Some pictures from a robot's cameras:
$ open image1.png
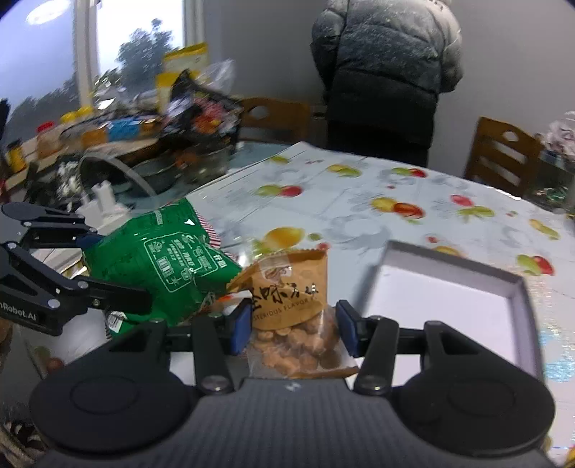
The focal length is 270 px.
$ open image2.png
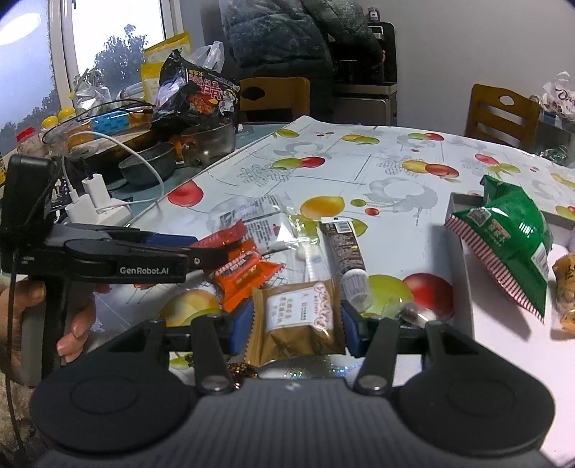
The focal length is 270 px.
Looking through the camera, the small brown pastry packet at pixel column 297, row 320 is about 131 mm away.
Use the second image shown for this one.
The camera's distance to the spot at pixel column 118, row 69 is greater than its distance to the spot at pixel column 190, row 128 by 1834 mm.
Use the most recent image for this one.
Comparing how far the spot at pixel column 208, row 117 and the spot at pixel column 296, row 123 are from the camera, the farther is the spot at pixel column 296, row 123.
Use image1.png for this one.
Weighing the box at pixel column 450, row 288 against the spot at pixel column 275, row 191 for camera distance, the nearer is the box at pixel column 450, row 288.
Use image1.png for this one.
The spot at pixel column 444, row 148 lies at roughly 1248 mm from the camera.
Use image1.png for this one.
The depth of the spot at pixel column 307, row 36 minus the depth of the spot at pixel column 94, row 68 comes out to 643 mm.
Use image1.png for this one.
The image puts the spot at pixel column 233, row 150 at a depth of 686 mm.
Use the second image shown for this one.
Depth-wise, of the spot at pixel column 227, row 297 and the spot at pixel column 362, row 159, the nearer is the spot at pixel column 227, row 297.
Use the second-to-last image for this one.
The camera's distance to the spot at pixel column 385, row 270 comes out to 311 mm.
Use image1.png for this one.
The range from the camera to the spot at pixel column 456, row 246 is 357 mm.
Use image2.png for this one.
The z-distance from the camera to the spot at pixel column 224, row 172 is 436 mm.
